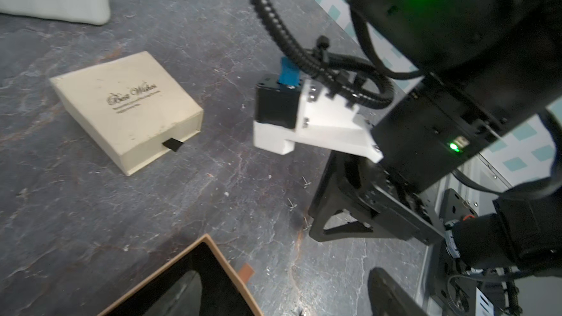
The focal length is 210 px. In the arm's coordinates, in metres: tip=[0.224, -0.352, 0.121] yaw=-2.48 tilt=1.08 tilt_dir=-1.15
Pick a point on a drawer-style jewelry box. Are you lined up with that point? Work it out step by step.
Drawer-style jewelry box: at (230, 275)
Where the gripper would land if lowered straight down: (239, 293)
Gap right in the image ≈ -0.009 m
Gap up in the image ≈ 0.012 m
Image right, in the arm's axes = (cos(yaw), sin(yaw)) = (cos(-2.48), sin(-2.48)) = (-0.789, -0.614)
Image up, in the arm's axes = (-sin(yaw), cos(yaw)) = (0.614, -0.789)
Move = gap right × image right + gap up × image up = -0.009 × (-0.789, -0.614) + 0.012 × (0.614, -0.789) = (0.014, -0.004) m
New position = tip + move = (0.224, -0.352) + (0.014, -0.004) = (0.238, -0.356) m
Length of the move = √(0.014² + (-0.004)²) = 0.015 m
Lined up (within 0.02 m)? 0.015 < 0.02, so yes
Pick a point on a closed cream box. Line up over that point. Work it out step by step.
Closed cream box: at (130, 110)
Where the gripper would land if lowered straight down: (239, 293)
Gap right in the image ≈ -0.107 m
Gap up in the image ≈ 0.121 m
Image right, in the arm's axes = (cos(yaw), sin(yaw)) = (cos(-2.48), sin(-2.48)) = (-0.789, -0.614)
Image up, in the arm's axes = (-sin(yaw), cos(yaw)) = (0.614, -0.789)
Move = gap right × image right + gap up × image up = -0.107 × (-0.789, -0.614) + 0.121 × (0.614, -0.789) = (0.159, -0.030) m
New position = tip + move = (0.224, -0.352) + (0.159, -0.030) = (0.383, -0.382) m
Length of the move = √(0.159² + (-0.030)²) = 0.162 m
Lined up before the move (within 0.02 m)? 0.162 ≥ 0.02, so no
